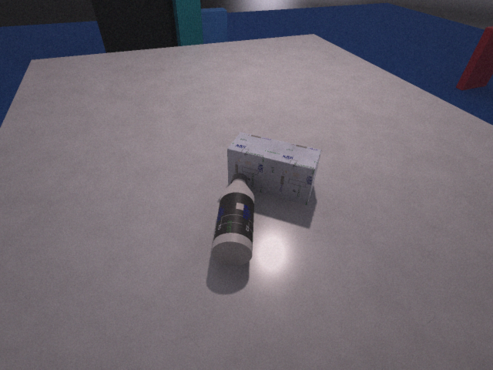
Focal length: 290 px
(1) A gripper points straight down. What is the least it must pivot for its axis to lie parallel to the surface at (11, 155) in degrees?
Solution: around 90°
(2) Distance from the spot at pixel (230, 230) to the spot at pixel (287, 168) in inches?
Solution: around 6.0 in
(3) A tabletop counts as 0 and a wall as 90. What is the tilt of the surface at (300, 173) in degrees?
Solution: around 90°
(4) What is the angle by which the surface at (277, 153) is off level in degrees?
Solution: around 0°
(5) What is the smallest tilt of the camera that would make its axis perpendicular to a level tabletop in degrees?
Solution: around 49°
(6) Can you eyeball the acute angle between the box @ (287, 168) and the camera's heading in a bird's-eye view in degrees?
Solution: around 70°
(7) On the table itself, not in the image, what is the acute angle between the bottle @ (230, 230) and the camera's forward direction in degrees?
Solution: around 2°
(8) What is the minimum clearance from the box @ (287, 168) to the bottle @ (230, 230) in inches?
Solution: around 0.2 in
